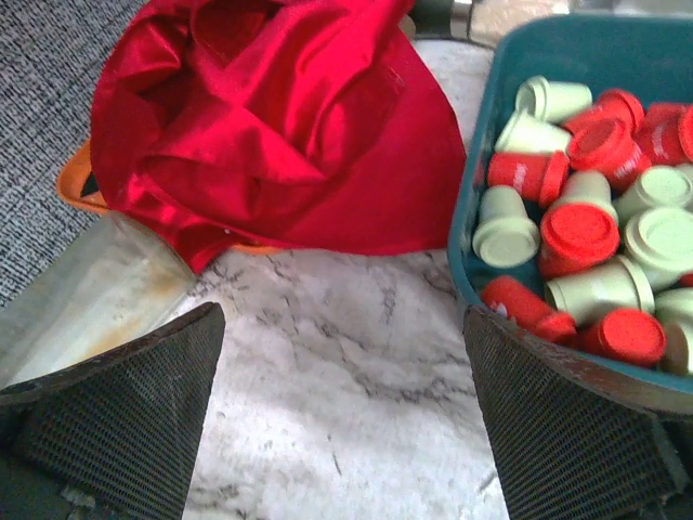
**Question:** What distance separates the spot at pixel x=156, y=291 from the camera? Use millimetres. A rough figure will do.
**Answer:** 272

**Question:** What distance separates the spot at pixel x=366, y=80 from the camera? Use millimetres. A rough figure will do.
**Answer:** 290

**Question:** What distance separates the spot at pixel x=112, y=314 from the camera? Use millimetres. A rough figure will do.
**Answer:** 268

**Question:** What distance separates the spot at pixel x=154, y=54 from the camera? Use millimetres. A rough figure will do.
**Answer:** 314

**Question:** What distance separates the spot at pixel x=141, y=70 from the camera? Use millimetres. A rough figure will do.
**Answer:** 305

